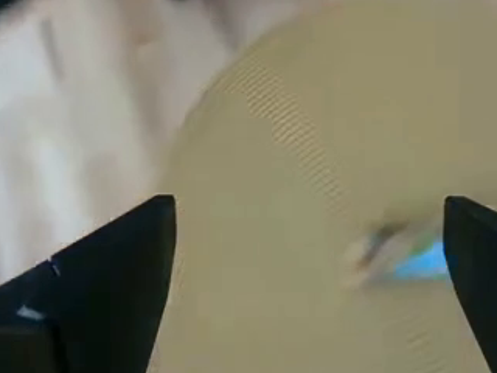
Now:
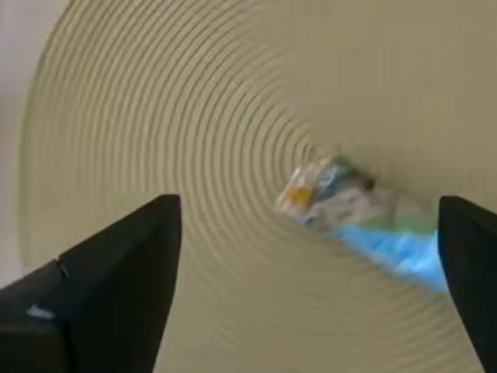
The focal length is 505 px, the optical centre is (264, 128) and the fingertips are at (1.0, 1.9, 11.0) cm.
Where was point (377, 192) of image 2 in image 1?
[407, 231]
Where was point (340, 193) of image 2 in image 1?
[384, 245]
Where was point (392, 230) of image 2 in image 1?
[418, 253]
